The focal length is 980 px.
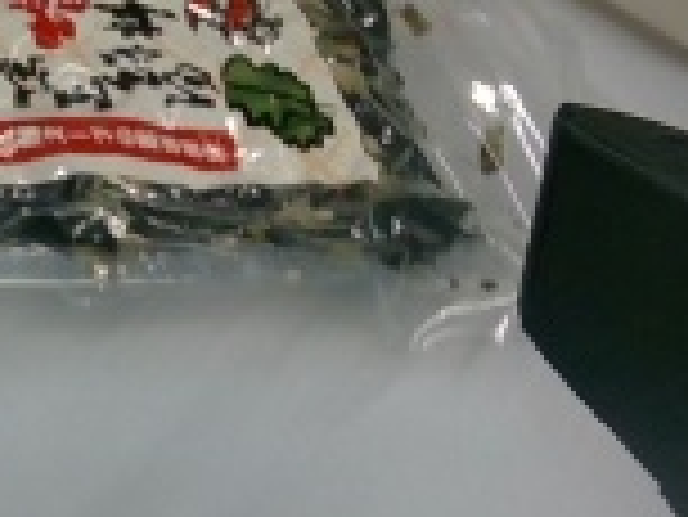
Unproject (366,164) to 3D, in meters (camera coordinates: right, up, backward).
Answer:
(0.005, 0.023, -0.249)

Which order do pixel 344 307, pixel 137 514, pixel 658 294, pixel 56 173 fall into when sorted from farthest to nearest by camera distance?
1. pixel 344 307
2. pixel 56 173
3. pixel 137 514
4. pixel 658 294

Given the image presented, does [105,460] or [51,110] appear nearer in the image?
[105,460]

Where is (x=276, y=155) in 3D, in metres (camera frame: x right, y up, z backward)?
(-0.017, 0.025, -0.240)

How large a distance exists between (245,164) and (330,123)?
0.029m

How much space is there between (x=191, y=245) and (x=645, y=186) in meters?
0.135

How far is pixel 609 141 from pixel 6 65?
0.560ft

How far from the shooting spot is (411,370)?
23.7 cm

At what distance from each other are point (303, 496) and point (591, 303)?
0.387 ft

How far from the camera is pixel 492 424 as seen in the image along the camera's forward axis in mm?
236

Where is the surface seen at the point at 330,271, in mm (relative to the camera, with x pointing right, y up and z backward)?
(-4, -3, -225)

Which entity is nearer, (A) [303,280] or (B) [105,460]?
(B) [105,460]

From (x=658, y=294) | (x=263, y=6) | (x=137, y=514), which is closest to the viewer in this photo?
(x=658, y=294)

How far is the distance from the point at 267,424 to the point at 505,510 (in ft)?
0.174

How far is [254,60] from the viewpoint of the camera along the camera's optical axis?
0.262 m

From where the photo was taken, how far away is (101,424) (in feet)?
0.648

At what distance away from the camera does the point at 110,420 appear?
199 millimetres

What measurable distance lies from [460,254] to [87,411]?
0.321 ft

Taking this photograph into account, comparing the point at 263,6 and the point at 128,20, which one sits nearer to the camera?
the point at 128,20

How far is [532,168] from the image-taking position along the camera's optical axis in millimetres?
275

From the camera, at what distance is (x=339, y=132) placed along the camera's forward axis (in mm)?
252

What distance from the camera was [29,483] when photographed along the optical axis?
184 mm

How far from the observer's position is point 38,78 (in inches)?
9.03
